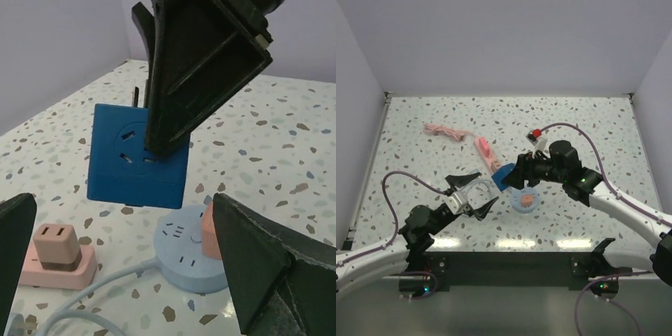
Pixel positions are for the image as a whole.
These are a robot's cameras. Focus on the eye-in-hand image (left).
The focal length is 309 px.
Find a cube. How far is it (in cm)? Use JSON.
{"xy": [136, 155], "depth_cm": 17.8}
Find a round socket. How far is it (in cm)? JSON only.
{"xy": [186, 245], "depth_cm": 33.6}
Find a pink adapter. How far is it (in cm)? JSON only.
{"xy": [56, 248], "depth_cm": 31.3}
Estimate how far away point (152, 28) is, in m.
0.24
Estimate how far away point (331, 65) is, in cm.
64.5
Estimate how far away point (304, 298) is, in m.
0.07
